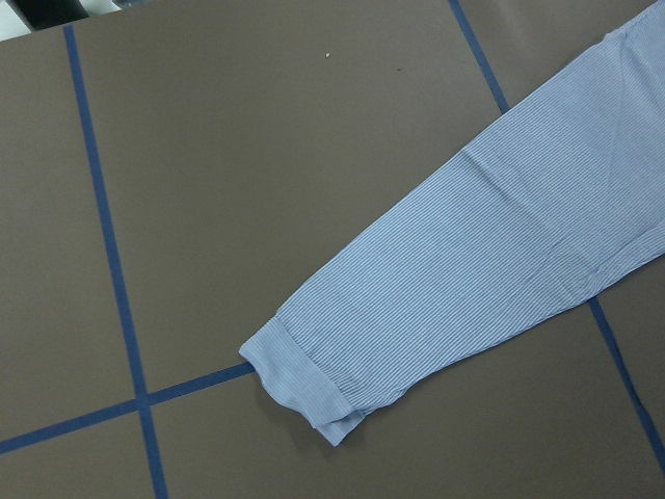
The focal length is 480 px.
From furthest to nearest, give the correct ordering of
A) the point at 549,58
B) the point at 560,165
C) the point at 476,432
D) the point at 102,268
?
the point at 549,58, the point at 560,165, the point at 102,268, the point at 476,432

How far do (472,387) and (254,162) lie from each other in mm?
286

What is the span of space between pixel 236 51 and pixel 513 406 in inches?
16.98

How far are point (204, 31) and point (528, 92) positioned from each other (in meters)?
0.340

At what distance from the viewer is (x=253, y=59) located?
49.5 centimetres

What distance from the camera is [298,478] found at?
0.393m

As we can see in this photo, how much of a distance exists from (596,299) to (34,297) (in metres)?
0.503

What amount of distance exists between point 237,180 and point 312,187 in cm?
7.1

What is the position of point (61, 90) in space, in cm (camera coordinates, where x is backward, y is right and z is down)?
(-48.0, -27.0, -16.1)

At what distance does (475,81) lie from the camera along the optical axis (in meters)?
0.496

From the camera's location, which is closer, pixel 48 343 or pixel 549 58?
pixel 48 343

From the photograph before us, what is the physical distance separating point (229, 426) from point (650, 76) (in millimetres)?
543

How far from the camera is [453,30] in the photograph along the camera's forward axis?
0.512m

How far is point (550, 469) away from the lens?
0.400m

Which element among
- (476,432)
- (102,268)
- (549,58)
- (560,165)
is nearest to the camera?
(476,432)

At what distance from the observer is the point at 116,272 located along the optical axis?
433 millimetres

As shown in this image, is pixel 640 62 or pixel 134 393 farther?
pixel 640 62

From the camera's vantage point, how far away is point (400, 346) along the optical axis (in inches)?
16.54

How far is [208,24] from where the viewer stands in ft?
1.656

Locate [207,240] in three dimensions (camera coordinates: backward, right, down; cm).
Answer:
(-44.3, -11.5, -1.1)

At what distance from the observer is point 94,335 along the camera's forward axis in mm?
419

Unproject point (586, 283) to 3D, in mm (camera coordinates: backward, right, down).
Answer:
(-442, 232, 28)

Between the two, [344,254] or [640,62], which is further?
[640,62]
